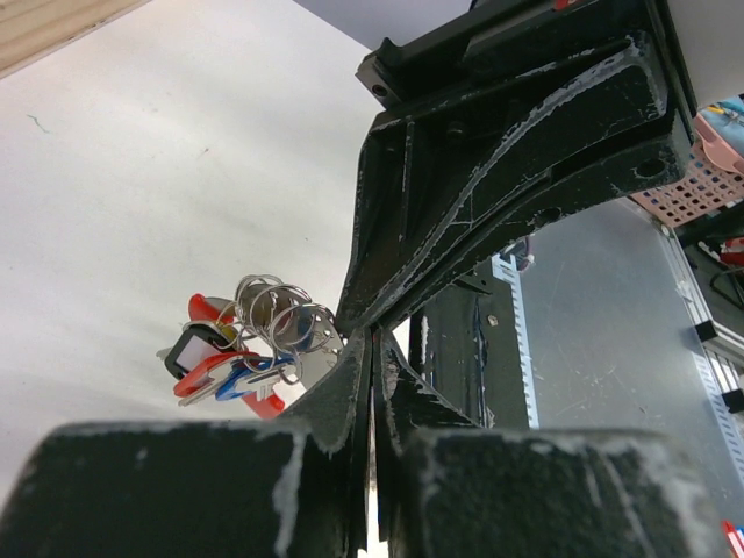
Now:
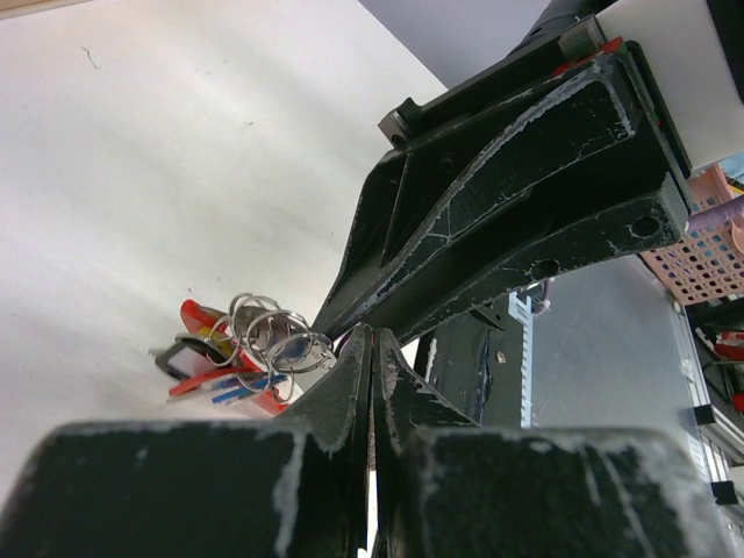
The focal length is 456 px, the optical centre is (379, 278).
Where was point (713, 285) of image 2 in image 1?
[696, 203]
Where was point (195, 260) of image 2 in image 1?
[180, 295]
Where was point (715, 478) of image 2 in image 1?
[725, 388]
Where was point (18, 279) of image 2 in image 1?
[19, 350]
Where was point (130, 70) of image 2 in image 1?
[79, 126]
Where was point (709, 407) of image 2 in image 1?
[710, 323]
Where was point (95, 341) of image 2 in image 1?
[103, 390]
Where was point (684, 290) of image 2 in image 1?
[669, 213]
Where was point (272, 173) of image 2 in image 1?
[237, 194]
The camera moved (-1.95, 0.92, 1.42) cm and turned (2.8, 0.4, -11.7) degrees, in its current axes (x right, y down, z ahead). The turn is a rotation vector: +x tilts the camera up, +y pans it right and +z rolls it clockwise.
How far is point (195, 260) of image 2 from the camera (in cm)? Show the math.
Same point in image 1: (180, 295)
Lens distortion: small
Without the rotation = (180, 295) rotated by (-2.8, -0.4, 11.7) degrees = (174, 276)
Shift in x = 174 - 195 = -21 px
Pixels from centre = 174 - 379 = -205 px
Depth = (focal length * move right - pixels from centre * move ahead) / shift = (456 * (-1.95) - (-205) * 1.42) / (-21) = (-889.2 - (-291.1)) / (-21) = -598.1 / (-21) = 28.5 cm
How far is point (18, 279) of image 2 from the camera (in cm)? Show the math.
Same point in image 1: (19, 350)
Lens distortion: small
Without the rotation = (19, 350) rotated by (-2.8, -0.4, 11.7) degrees = (3, 297)
Shift in y = 297 - 279 = 18 px
Pixels from centre = 297 - 278 = 19 px
Depth = (focal length * move down - pixels from centre * move ahead) / shift = (456 * 0.92 - 19 * 1.42) / 18 = (419.52 - 26.98) / 18 = 392.54 / 18 = 21.8 cm
